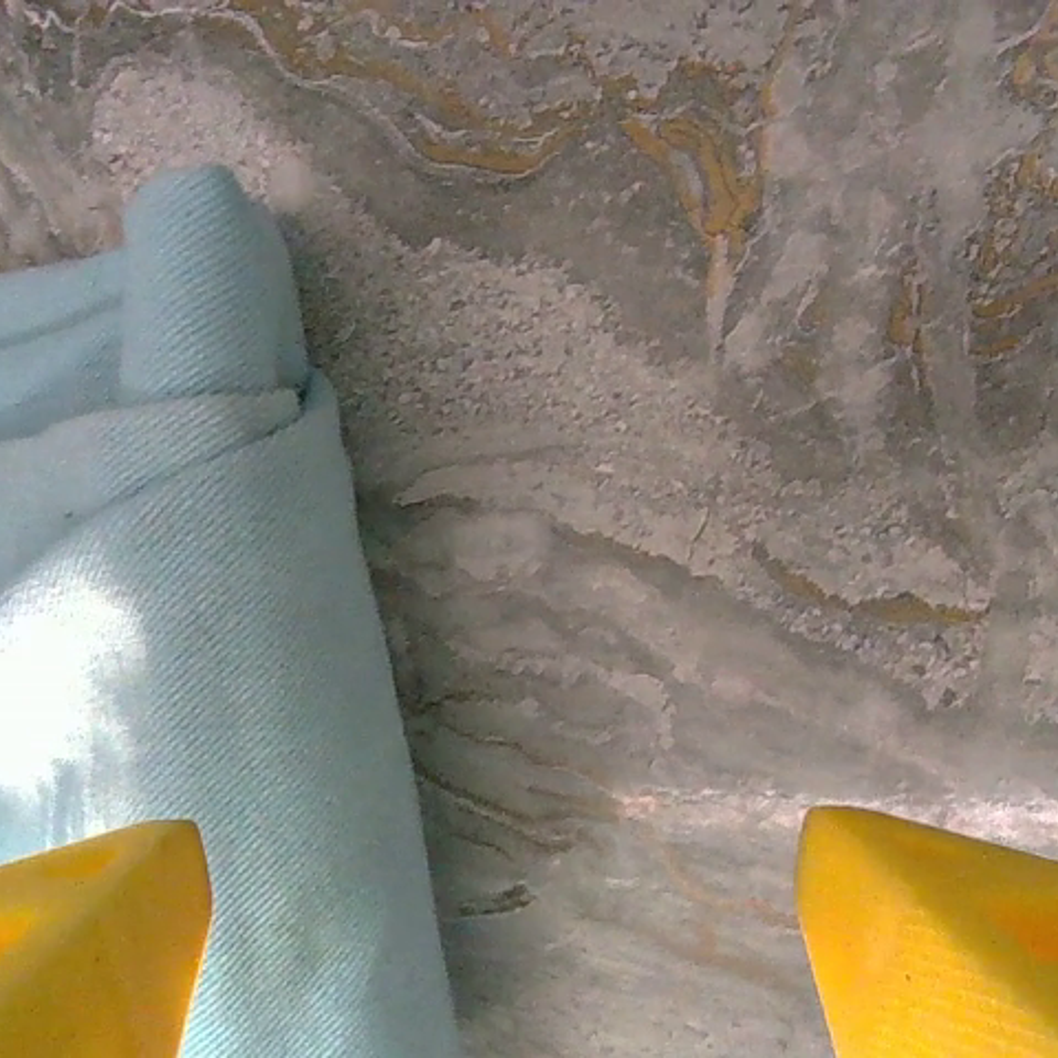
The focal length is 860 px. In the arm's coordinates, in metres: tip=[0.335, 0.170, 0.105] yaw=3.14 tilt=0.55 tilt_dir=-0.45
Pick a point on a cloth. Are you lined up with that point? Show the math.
Cloth: pixel (80, 611)
Where the gripper would land: (716, 624)
Gap right in the image ≈ -0.107 m
Gap up in the image ≈ 0.006 m
Image right, in the arm's axes = (cos(yaw), sin(yaw)) = (cos(3.14), sin(3.14)) = (-1.000, 0.002)
Image up, in the arm's axes = (-sin(yaw), cos(yaw)) = (-0.002, -1.000)
Move = gap right × image right + gap up × image up = -0.107 × (-1.000, 0.002) + 0.006 × (-0.002, -1.000) = (0.107, -0.006) m
Goal = tip + move = (0.335, 0.170) + (0.107, -0.006) = (0.442, 0.164) m
Distance to move = √(0.107² + (-0.006)²) = 0.107 m
Lined up (within 0.02 m)? 0.107 ≥ 0.02, so no
